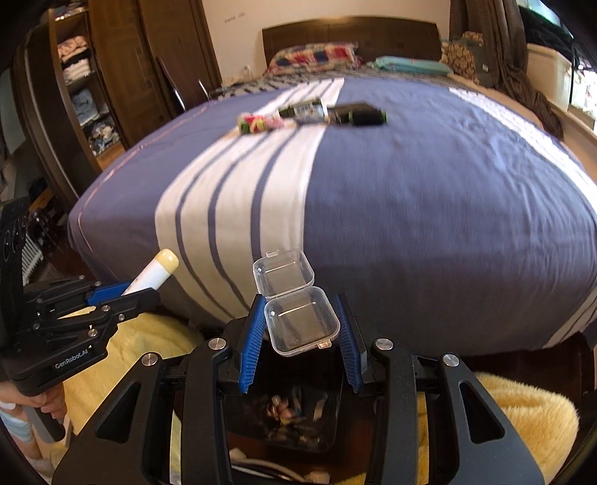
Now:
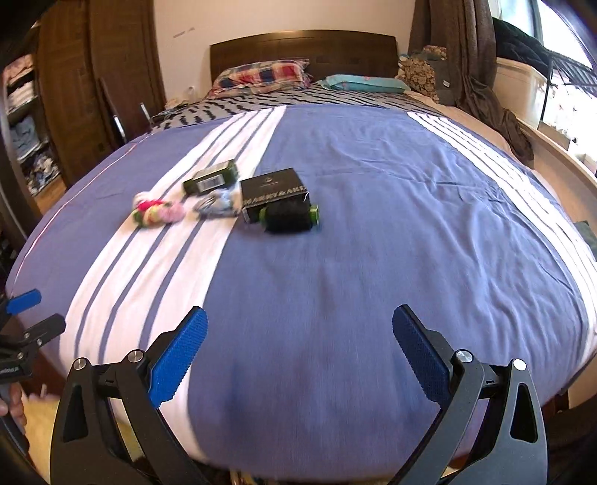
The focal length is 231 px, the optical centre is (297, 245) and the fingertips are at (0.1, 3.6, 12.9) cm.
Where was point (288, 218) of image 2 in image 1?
[368, 115]
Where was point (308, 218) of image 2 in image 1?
[381, 117]
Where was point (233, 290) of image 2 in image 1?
[337, 144]
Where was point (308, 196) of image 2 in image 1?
[379, 110]
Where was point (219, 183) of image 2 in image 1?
[311, 109]
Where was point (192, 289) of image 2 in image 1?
[306, 146]
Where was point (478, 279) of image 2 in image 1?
[496, 159]
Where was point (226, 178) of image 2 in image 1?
[315, 107]
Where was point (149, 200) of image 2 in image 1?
[254, 116]
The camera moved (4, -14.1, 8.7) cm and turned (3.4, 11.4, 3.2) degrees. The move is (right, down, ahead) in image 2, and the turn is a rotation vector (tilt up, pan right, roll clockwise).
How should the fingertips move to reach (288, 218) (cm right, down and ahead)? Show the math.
Same point in image 1: (368, 115)
Lens distortion: too large to triangulate
Depth by eye ≈ 20.7 cm
Right of the camera = (x − centre x) × depth / focal length = (288 − 297) × 20.7 / 231 = -0.8 cm
Down from the camera = (y − centre y) × depth / focal length = (218 − 245) × 20.7 / 231 = -2.4 cm
Offset = (right, down, depth) − fingertips = (-0.8, -2.4, 20.7) − (0.1, 3.6, 12.9) = (-0.9, -6.0, 7.8) cm
If I closed now, would that point be between the fingertips? no
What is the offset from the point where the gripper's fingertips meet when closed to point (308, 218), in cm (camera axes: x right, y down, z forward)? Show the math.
Same point in image 1: (381, 117)
Lens distortion: too large to triangulate
Depth by eye ≈ 20.6 cm
Right of the camera = (x − centre x) × depth / focal length = (308 − 297) × 20.6 / 231 = 1.0 cm
Down from the camera = (y − centre y) × depth / focal length = (218 − 245) × 20.6 / 231 = -2.4 cm
Offset = (right, down, depth) − fingertips = (1.0, -2.4, 20.6) − (0.1, 3.6, 12.9) = (0.9, -6.0, 7.7) cm
If I closed now, would that point be between the fingertips? no
